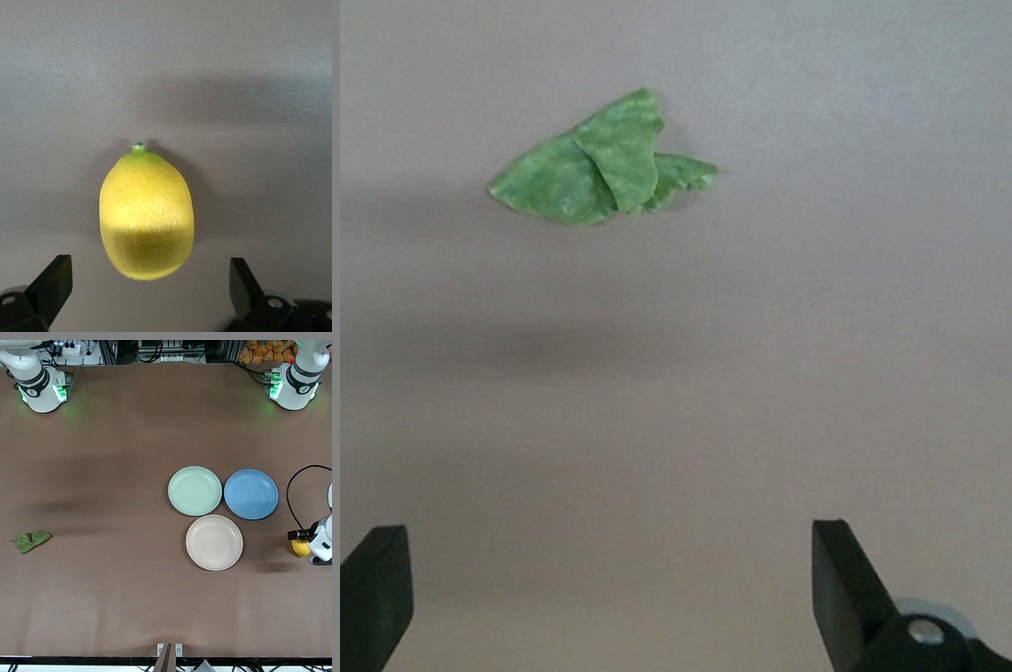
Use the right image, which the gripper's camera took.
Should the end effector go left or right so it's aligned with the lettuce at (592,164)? left
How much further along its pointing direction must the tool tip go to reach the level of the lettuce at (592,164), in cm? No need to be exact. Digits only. 29
